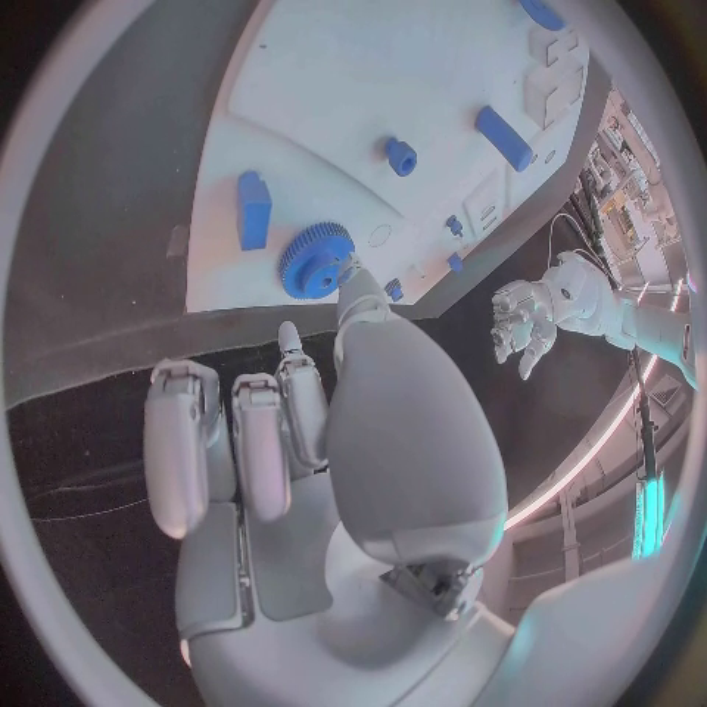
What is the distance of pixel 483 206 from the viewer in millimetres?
180

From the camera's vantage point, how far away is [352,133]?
2.71 inches

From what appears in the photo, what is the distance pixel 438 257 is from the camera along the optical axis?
26.0cm

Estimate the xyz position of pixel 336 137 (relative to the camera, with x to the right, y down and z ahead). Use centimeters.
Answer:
(-0.5, -7.6, 6.8)

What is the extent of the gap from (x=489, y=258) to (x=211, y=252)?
569 mm

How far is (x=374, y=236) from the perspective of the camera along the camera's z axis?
6.36 inches

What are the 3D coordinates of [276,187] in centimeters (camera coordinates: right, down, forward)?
(-3.8, -7.1, 8.8)

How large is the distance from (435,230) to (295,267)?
165 millimetres

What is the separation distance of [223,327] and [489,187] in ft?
0.981

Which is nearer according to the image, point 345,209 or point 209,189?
point 209,189

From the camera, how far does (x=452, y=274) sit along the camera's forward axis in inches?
14.64

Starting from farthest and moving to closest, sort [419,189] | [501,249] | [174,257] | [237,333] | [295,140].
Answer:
[501,249]
[237,333]
[419,189]
[174,257]
[295,140]

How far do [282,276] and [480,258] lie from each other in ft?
1.448

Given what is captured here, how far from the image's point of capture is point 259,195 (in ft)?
0.226

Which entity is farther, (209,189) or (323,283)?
(323,283)

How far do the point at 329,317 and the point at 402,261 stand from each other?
0.359 feet

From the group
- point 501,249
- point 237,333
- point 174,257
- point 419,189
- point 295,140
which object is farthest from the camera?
point 501,249

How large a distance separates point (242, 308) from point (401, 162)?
0.147 metres

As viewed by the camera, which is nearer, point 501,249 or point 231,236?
point 231,236

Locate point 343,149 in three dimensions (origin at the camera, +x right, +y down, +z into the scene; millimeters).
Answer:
(-1, -76, 74)

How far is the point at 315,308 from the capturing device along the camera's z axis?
21.8 cm

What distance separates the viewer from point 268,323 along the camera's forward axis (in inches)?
7.71

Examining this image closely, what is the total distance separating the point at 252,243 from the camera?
80 millimetres
